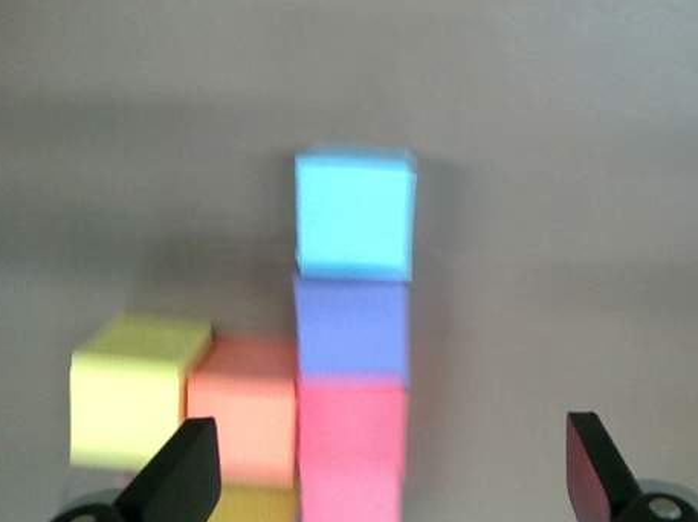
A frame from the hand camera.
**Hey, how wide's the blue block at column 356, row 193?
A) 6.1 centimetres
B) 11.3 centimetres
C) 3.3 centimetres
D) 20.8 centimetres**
A) 6.1 centimetres

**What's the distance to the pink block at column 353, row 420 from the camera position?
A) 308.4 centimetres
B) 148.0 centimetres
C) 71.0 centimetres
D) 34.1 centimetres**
D) 34.1 centimetres

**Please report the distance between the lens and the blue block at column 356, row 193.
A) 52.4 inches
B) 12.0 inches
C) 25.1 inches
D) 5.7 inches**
B) 12.0 inches

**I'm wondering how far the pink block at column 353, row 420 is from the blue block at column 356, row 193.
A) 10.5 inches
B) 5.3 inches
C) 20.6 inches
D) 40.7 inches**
B) 5.3 inches

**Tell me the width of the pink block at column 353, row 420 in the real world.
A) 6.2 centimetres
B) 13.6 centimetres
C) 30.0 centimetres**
A) 6.2 centimetres

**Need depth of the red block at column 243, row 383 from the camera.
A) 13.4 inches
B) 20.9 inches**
A) 13.4 inches

